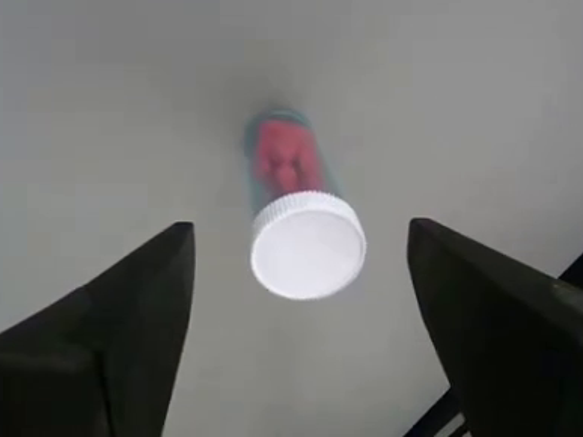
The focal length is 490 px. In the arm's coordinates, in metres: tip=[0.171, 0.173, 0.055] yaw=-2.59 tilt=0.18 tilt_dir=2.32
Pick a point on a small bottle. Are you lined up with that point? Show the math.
Small bottle: pixel (309, 235)
Going straight down, the gripper lands at: (311, 233)
Offset right in the picture ~ -0.001 m
Offset up in the picture ~ -0.001 m
Picture right, in the arm's axes = (cos(yaw), sin(yaw)) = (cos(-2.59), sin(-2.59)) = (-0.852, -0.524)
Picture up, in the arm's axes = (-sin(yaw), cos(yaw)) = (0.524, -0.852)
Move = offset right * picture right + offset up * picture up = -0.001 * (-0.852, -0.524) + (-0.001) * (0.524, -0.852) = (0.000, 0.001) m
Goal = tip + move = (0.171, 0.173) + (0.000, 0.001) = (0.171, 0.174) m
Distance to move = sqrt(0.000**2 + 0.001**2) = 0.001 m
Lined up (within 0.02 m)? 0.001 < 0.02, so yes
